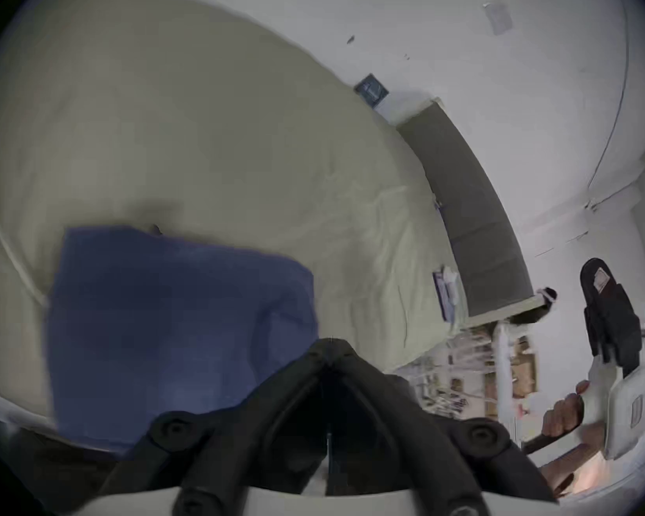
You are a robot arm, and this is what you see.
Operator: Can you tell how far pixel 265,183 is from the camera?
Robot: 10.9 inches.
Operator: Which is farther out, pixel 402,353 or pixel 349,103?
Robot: Pixel 349,103.
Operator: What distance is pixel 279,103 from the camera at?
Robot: 14.3 inches.
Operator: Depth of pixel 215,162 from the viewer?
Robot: 9.0 inches.
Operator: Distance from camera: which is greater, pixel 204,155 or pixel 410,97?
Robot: Pixel 410,97.
